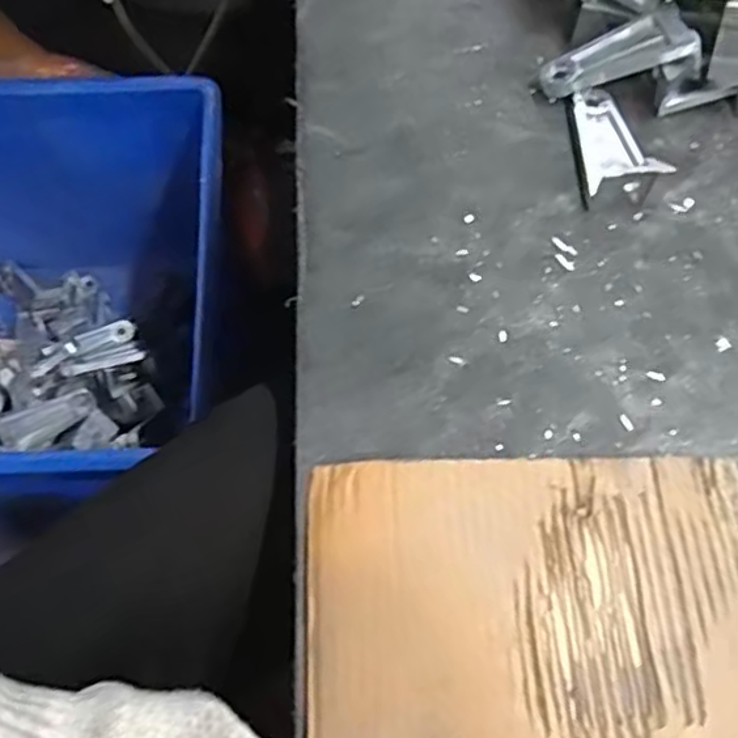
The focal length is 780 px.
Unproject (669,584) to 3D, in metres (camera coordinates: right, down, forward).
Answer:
(0.139, 0.099, 0.360)

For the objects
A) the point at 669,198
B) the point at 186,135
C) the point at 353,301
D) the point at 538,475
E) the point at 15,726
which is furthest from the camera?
the point at 186,135

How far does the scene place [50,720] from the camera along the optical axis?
29.0cm

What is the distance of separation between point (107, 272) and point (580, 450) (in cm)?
74.2

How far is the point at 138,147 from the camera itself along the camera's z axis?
0.823 meters

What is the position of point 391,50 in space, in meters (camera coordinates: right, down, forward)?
(0.016, -0.218, 0.535)

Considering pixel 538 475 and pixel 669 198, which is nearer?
pixel 538 475

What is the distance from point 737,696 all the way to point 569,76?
1.237 ft

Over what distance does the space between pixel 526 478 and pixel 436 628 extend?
0.084 m

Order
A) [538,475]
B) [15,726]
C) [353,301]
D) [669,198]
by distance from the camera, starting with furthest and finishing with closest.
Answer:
[669,198] → [353,301] → [538,475] → [15,726]

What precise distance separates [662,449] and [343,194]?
0.234m

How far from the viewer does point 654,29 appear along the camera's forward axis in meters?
0.504

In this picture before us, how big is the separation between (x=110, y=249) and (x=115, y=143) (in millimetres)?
175

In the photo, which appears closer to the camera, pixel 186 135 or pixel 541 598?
pixel 541 598

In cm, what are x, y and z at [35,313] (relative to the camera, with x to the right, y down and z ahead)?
(-40.3, -6.7, 94.5)

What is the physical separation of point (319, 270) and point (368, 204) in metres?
0.057

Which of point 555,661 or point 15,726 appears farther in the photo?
point 555,661

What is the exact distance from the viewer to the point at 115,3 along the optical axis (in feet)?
2.355

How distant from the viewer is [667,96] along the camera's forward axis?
1.640 ft

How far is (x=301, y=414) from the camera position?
399mm

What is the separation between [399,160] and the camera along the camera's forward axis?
0.489m

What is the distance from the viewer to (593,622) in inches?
13.87

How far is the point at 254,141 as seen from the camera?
1.004 meters
